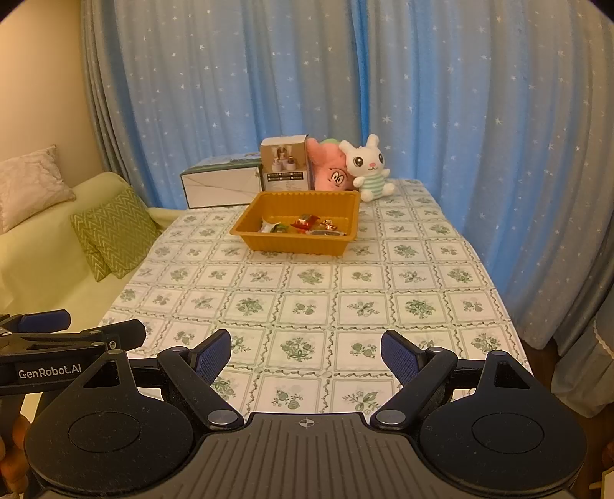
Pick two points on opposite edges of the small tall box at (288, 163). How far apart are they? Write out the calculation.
Actual size ≈ 14.2 cm
Edges: (262, 166), (309, 162)
Apparent size = √((309 − 262)² + (166 − 162)²) = 47 px
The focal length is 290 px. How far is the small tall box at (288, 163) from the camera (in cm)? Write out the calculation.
Depth = focal length × actual size ÷ apparent size = 290 × 14.2 ÷ 47 = 87.6 cm
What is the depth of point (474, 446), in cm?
4.2
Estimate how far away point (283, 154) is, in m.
0.802
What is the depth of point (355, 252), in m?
0.626
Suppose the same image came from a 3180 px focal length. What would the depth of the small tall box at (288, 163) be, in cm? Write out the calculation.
Depth = focal length × actual size ÷ apparent size = 3180 × 14.2 ÷ 47 = 960.8 cm
